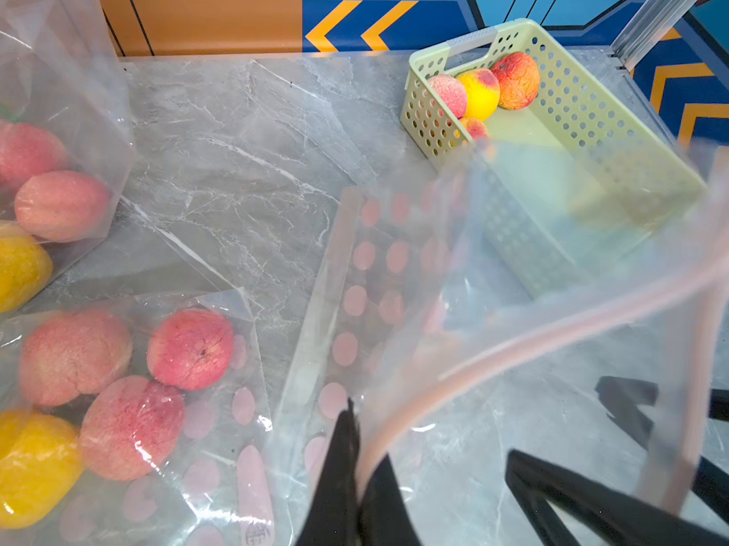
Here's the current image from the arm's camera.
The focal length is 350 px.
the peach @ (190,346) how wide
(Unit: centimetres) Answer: 5.8 centimetres
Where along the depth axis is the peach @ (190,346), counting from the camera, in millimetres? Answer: 257 millimetres
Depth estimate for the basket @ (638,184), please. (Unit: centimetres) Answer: 41.2 centimetres
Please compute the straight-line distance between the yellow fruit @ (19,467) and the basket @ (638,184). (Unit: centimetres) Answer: 61.0 centimetres
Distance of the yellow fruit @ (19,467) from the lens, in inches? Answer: 8.4 inches
